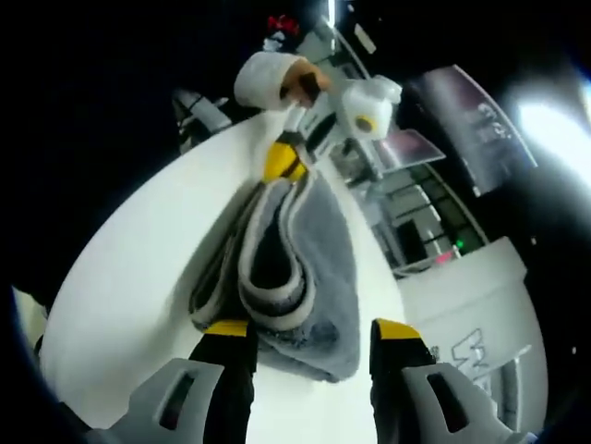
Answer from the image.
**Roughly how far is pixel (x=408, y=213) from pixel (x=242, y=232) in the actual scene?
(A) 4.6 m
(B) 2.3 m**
(A)

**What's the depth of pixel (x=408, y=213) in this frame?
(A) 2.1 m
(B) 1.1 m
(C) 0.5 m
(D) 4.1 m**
(D)

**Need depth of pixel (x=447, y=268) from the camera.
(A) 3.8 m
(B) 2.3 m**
(B)

